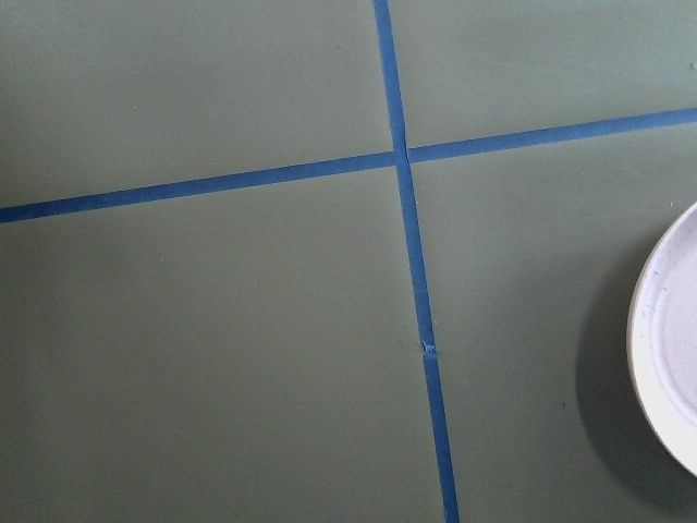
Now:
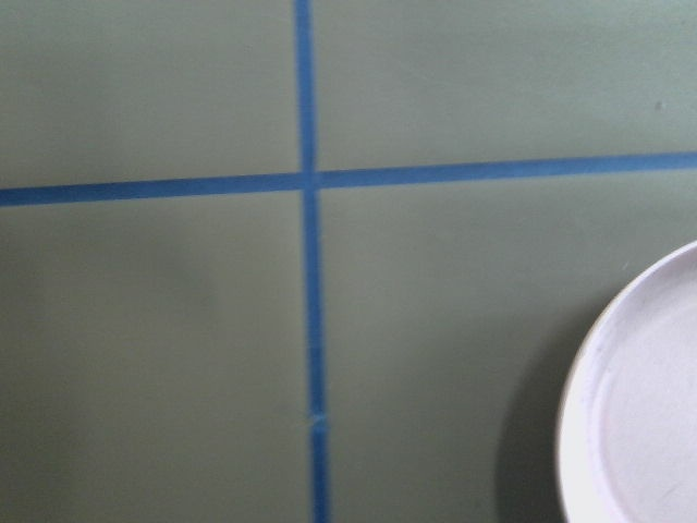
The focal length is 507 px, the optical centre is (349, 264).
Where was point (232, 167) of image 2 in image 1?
[340, 152]
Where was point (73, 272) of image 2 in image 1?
[221, 250]
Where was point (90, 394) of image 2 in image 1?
[246, 345]
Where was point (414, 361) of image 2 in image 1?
[502, 297]
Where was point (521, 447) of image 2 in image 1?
[594, 358]
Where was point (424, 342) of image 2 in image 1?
[508, 281]
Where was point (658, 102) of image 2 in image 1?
[690, 63]
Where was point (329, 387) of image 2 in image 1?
[435, 323]
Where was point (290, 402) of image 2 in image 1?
[404, 338]
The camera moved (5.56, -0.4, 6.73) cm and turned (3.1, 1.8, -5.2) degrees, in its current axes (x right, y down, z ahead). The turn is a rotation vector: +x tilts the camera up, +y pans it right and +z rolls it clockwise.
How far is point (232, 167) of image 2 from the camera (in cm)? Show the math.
In image 1: (340, 152)
Lens distortion: small
With the camera's turn undone = (340, 152) rotated by (-3.1, -1.8, 5.2) degrees = (333, 179)
Shift in x = 333 − 232 = 101 px
Pixels from centre = 333 − 349 = -16 px
Depth = (focal length × move right − pixels from centre × move ahead) / shift = (507 × 5.56 − (-16) × 6.73) / 101 = (2818.92 − (-107.68)) / 101 = 2926.6 / 101 = 29.0 cm
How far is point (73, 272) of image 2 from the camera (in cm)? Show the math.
In image 1: (221, 250)
Lens distortion: small
With the camera's turn undone = (221, 250) rotated by (-3.1, -1.8, 5.2) degrees = (205, 265)
Shift in x = 205 − 73 = 132 px
Pixels from centre = 205 − 349 = -144 px
Depth = (focal length × move right − pixels from centre × move ahead) / shift = (507 × 5.56 − (-144) × 6.73) / 132 = (2818.92 − (-969.12)) / 132 = 3788.04 / 132 = 28.7 cm
